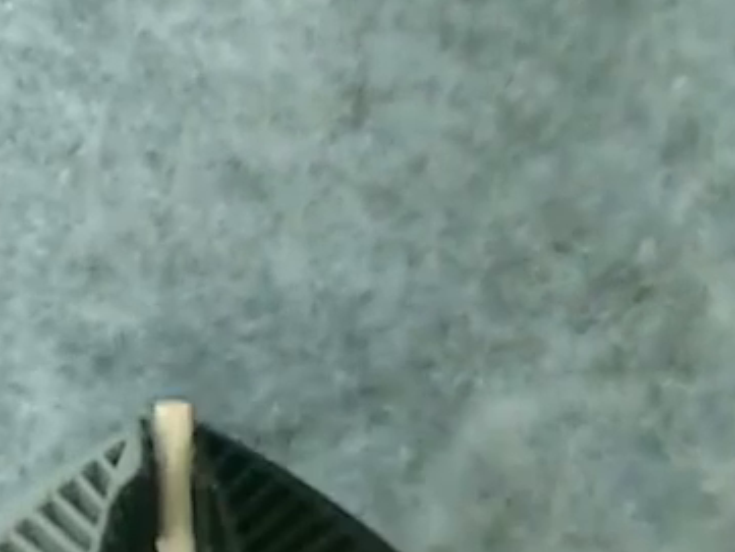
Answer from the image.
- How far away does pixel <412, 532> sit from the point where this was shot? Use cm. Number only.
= 14
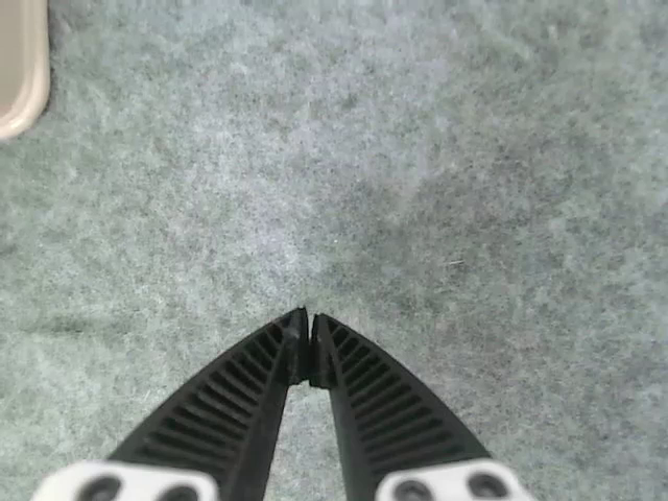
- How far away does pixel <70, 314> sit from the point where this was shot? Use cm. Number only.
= 15
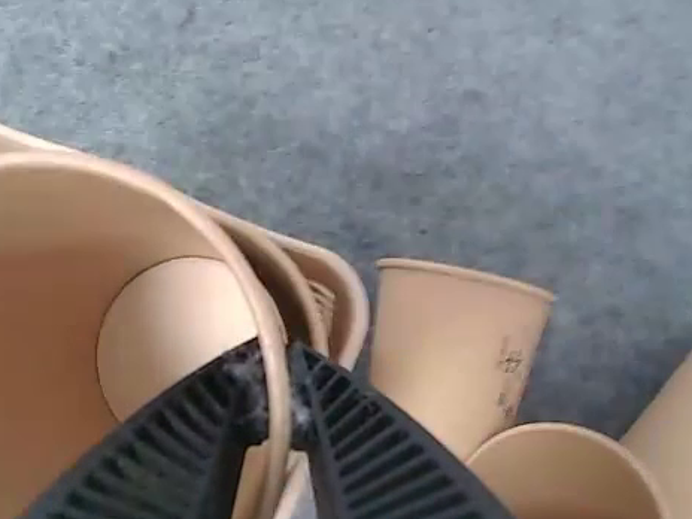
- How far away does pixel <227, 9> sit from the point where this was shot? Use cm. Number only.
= 36
